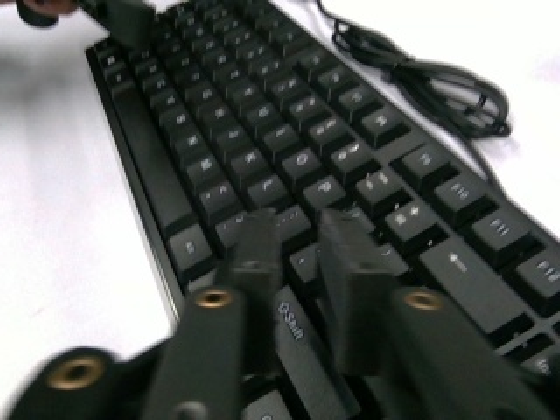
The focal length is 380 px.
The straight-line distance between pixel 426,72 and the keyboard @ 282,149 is 93mm.
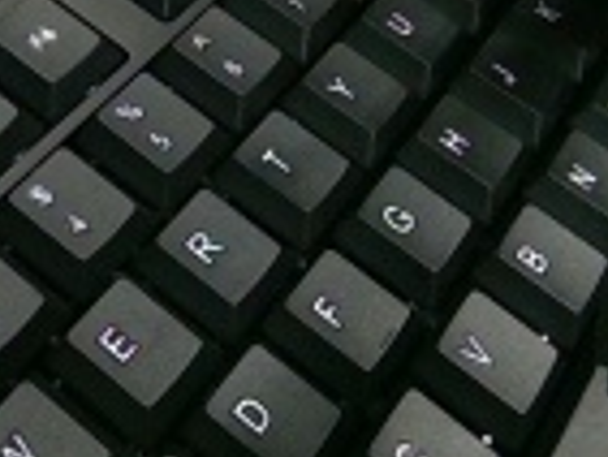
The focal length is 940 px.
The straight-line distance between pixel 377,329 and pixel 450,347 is 10mm.
